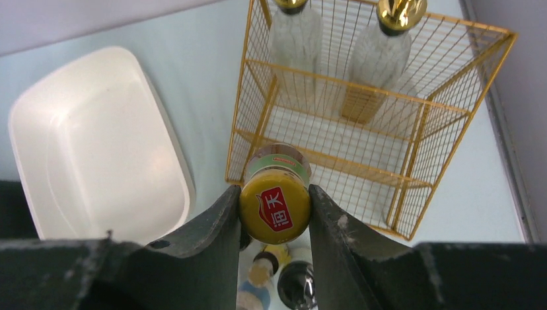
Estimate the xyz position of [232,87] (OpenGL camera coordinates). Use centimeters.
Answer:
(-7.8, 12.8, -54.2)

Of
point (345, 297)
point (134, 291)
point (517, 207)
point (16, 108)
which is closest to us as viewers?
point (134, 291)

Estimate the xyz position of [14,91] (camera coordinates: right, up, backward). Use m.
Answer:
(-0.560, 0.137, -0.618)

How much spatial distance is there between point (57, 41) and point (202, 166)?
42.6 centimetres

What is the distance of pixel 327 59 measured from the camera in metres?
0.51

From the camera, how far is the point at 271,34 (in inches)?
11.36

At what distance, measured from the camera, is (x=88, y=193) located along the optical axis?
56.2 centimetres

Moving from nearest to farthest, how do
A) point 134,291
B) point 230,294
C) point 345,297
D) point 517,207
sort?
point 134,291
point 345,297
point 230,294
point 517,207

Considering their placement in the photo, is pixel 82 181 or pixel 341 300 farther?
pixel 82 181

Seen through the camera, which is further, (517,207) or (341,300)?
(517,207)

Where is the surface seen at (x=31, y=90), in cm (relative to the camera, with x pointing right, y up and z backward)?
(-44.6, 11.8, -52.5)

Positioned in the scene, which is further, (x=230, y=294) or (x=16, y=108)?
(x=16, y=108)

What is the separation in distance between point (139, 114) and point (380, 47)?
18.82 inches

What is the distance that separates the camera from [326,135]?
0.50 m

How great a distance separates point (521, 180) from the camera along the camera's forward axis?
46.9 centimetres

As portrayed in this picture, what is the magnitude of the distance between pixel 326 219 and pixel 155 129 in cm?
52.7

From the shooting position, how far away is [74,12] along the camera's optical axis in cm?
53.4

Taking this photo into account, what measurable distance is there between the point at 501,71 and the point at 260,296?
53.9cm

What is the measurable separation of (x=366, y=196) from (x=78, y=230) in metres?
0.53

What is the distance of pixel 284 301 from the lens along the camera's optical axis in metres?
0.38

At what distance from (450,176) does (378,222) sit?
0.465 feet

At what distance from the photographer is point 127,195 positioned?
21.61 inches

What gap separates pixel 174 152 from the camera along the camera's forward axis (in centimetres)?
46.0
